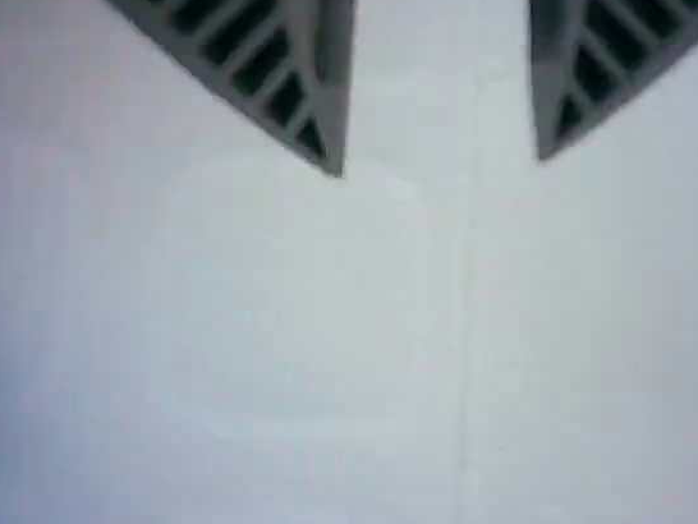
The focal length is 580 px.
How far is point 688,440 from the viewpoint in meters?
0.242

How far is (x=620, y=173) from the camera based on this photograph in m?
0.247

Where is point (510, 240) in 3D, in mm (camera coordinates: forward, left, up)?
(245, -67, 9)

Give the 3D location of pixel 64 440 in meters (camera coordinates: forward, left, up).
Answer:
(0.237, 0.118, -0.074)

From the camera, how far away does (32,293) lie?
24.0 centimetres

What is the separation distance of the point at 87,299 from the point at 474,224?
0.165 m

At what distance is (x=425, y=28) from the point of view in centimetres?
24.8

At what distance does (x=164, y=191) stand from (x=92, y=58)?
0.214 ft

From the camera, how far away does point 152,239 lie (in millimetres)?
242

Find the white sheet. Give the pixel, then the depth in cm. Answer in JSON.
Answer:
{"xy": [247, 399], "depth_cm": 24.0}

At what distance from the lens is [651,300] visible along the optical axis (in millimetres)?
245

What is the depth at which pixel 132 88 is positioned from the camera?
9.62 inches

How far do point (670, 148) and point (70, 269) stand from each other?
25.4 cm

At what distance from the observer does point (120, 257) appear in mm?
241

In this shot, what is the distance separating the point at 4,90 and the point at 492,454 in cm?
25.6
